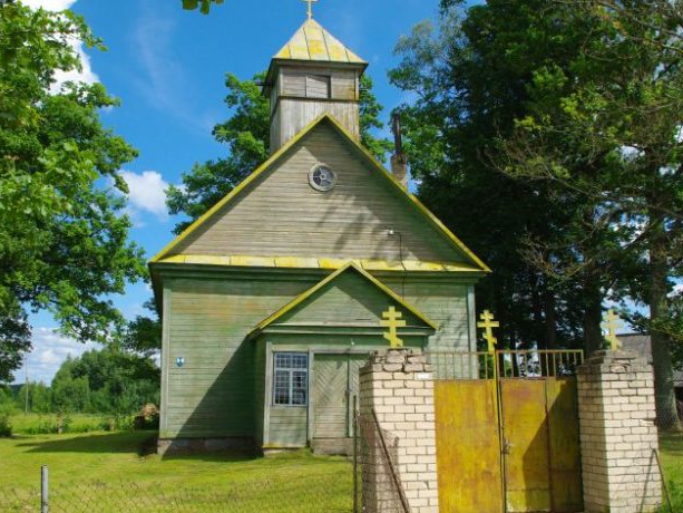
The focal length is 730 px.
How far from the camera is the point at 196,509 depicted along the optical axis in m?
10.5

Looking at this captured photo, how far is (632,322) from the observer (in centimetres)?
2787

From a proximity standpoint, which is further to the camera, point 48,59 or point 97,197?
point 97,197

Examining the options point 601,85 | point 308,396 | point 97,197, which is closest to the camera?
point 308,396

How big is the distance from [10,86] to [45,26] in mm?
1851

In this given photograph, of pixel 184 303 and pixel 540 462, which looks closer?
pixel 540 462

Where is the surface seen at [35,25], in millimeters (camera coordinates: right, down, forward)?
(-3707, -2798, 8726)

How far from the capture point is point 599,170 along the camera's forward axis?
25.0 m

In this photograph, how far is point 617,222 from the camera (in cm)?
2475

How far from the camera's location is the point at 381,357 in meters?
9.25

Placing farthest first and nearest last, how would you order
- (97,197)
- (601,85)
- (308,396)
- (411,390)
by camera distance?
(97,197) → (601,85) → (308,396) → (411,390)

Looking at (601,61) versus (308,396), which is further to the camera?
(601,61)

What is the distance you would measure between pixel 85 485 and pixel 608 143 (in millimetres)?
13855

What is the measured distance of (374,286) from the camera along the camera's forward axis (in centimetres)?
1840

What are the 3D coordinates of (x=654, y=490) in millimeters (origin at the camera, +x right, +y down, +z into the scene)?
(4104, 3063, 9770)

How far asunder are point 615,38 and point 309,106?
972 cm

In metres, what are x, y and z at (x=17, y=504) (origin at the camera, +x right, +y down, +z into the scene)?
(-5.03, 3.84, 11.17)

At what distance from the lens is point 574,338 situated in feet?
101

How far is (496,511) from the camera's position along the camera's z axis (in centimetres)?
955

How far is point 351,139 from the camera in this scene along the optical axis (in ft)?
71.6

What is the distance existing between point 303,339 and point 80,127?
18.4 metres

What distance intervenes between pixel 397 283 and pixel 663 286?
31.1ft

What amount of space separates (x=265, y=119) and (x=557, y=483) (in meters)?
27.8
